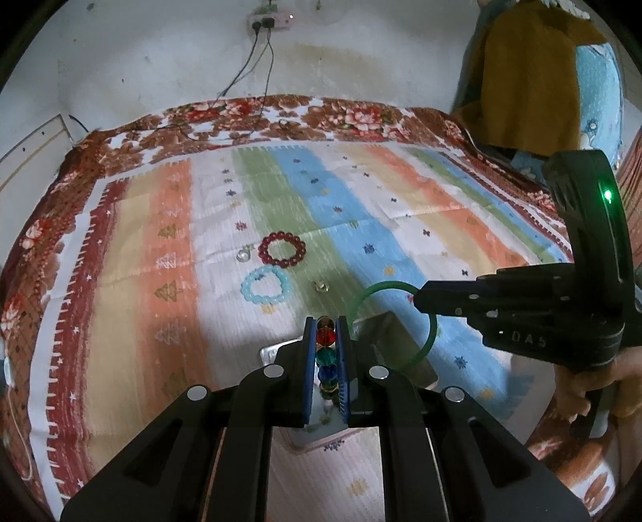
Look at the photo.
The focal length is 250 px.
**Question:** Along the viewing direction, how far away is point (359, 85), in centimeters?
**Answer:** 97.0cm

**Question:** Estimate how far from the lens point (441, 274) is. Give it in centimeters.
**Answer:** 39.0cm

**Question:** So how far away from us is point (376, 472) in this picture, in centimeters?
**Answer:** 17.7cm

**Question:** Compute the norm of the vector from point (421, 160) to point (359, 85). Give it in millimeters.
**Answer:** 563mm

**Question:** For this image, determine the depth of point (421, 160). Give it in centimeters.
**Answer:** 79.0cm

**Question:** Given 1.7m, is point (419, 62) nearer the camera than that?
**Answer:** yep

